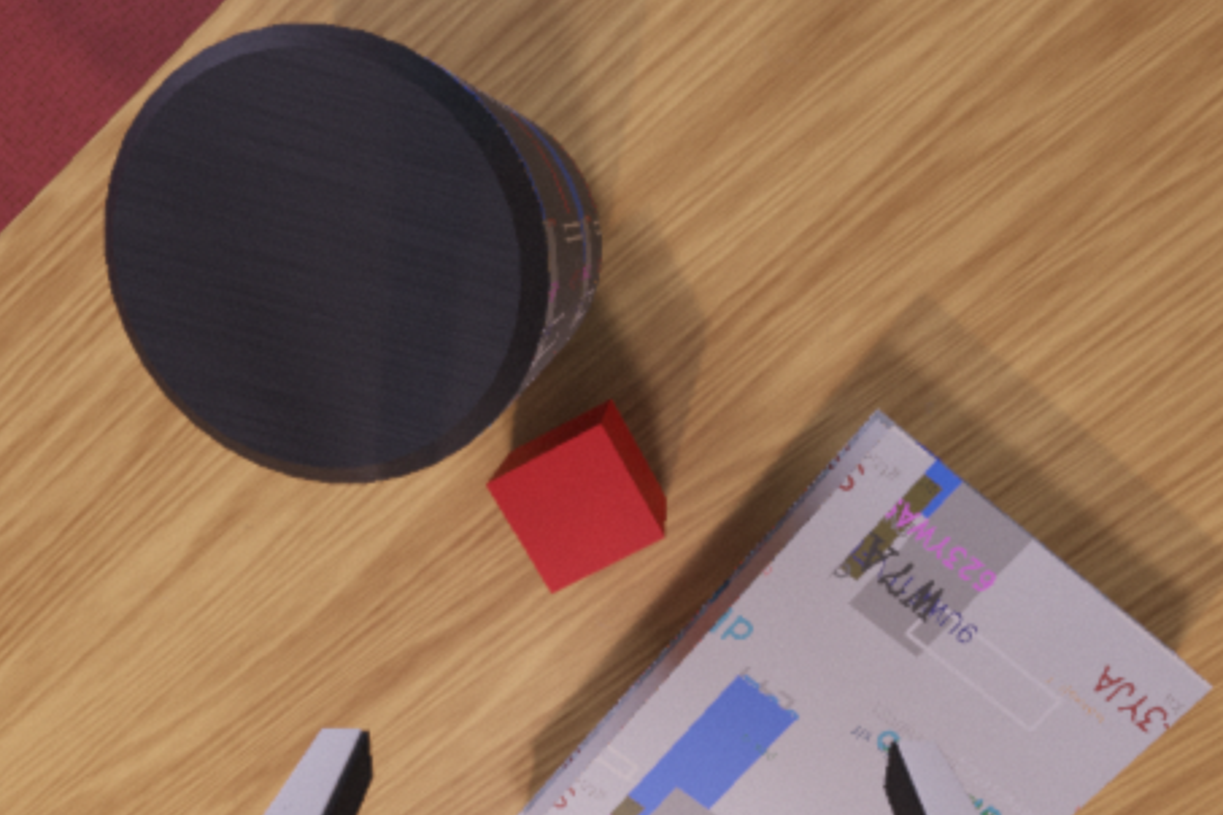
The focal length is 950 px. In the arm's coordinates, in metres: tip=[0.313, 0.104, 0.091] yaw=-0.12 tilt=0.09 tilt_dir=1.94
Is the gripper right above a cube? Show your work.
Cube: at (581, 497)
Where the gripper would land: (654, 519)
Offset right in the image: about -0.018 m
Offset up in the image: about 0.017 m
Image right, in the arm's axes = (cos(yaw), sin(yaw)) = (cos(-0.12), sin(-0.12)) = (0.993, -0.120)
Image up, in the arm's axes = (-sin(yaw), cos(yaw)) = (0.120, 0.993)
Move = offset right * image right + offset up * image up = -0.018 * (0.993, -0.120) + 0.017 * (0.120, 0.993) = (-0.016, 0.019) m
Goal = tip + move = (0.313, 0.104) + (-0.016, 0.019) = (0.297, 0.123) m
Length of the move = sqrt((-0.016)^2 + 0.019^2) = 0.025 m
Lined up (within 0.02 m)? 0.025 >= 0.02, so no
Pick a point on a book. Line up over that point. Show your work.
Book: at (800, 713)
Where the gripper would land: (654, 519)
Offset right in the image: about 0.043 m
Offset up in the image: about -0.049 m
Image right, in the arm's axes = (cos(yaw), sin(yaw)) = (cos(-0.12), sin(-0.12)) = (0.993, -0.120)
Image up, in the arm's axes = (-sin(yaw), cos(yaw)) = (0.120, 0.993)
Move = offset right * image right + offset up * image up = 0.043 * (0.993, -0.120) + (-0.049) * (0.120, 0.993) = (0.037, -0.054) m
Goal = tip + move = (0.313, 0.104) + (0.037, -0.054) = (0.350, 0.050) m
Length of the move = sqrt(0.037^2 + (-0.054)^2) = 0.065 m
Lined up already (within 0.02 m)? 0.065 >= 0.02, so no
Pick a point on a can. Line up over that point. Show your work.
Can: at (344, 252)
Where the gripper would land: (654, 519)
Offset right in the image: about -0.048 m
Offset up in the image: about 0.080 m
Image right, in the arm's axes = (cos(yaw), sin(yaw)) = (cos(-0.12), sin(-0.12)) = (0.993, -0.120)
Image up, in the arm's axes = (-sin(yaw), cos(yaw)) = (0.120, 0.993)
Move = offset right * image right + offset up * image up = -0.048 * (0.993, -0.120) + 0.080 * (0.120, 0.993) = (-0.038, 0.085) m
Goal = tip + move = (0.313, 0.104) + (-0.038, 0.085) = (0.275, 0.189) m
Length of the move = sqrt((-0.038)^2 + 0.085^2) = 0.093 m
Lined up already (within 0.02 m)? 0.093 >= 0.02, so no
